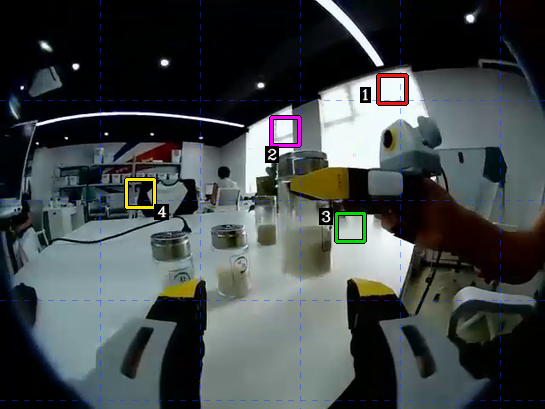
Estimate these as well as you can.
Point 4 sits one hundred centimetres from the camera.
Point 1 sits one hundred seventy-three centimetres from the camera.
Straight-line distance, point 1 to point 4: three hundred seven centimetres.
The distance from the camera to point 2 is three hundred thirty-eight centimetres.
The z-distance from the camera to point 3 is sixty-three centimetres.
